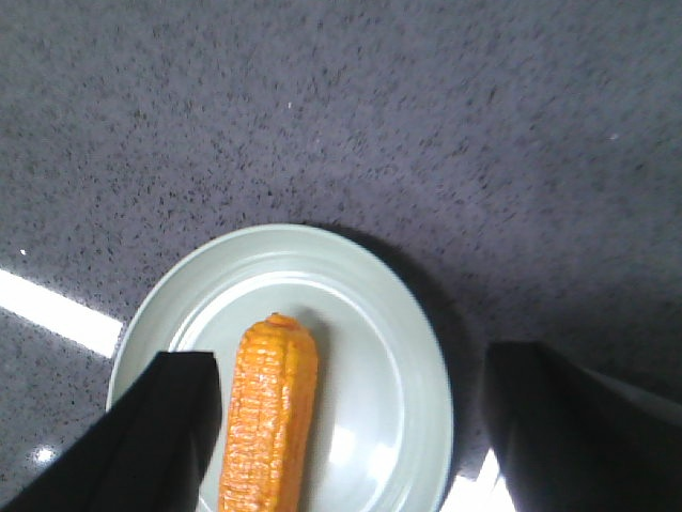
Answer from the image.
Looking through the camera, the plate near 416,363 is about 0.27m away.
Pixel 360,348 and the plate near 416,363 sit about 0.03m from each other.
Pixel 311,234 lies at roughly 0.29m from the camera.
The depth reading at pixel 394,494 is 0.26m.
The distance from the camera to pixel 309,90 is 0.33m.
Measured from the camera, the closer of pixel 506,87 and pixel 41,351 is pixel 506,87.
